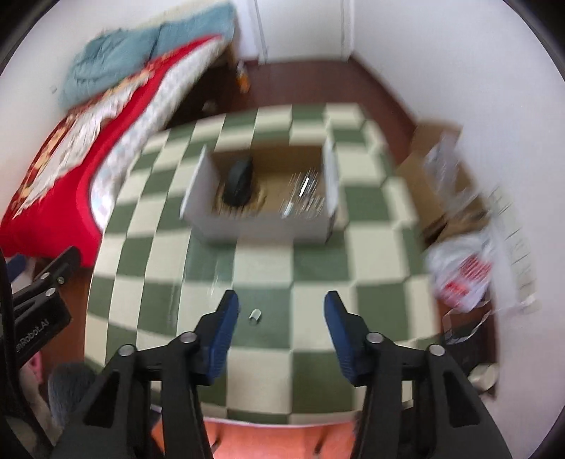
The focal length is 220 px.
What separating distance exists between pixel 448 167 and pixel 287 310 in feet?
2.853

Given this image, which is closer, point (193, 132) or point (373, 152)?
point (373, 152)

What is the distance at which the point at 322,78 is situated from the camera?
1391 millimetres

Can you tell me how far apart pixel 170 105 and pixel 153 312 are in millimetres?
757

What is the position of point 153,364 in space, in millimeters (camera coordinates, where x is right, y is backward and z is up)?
(-49, -63, -48)

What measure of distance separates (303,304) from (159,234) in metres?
0.257

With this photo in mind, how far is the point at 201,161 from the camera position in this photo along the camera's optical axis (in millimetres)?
286

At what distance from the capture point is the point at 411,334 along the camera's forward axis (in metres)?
0.220

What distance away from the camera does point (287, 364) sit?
0.226 m

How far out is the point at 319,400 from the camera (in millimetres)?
201

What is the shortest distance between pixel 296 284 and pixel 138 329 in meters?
0.248

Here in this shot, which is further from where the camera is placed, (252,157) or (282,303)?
(252,157)

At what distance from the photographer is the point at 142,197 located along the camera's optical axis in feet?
1.224

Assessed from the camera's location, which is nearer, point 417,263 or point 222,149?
point 417,263

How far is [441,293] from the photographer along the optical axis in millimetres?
579

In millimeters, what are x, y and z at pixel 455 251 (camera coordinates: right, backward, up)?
(572, -546, -37)

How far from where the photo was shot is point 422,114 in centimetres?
86.8
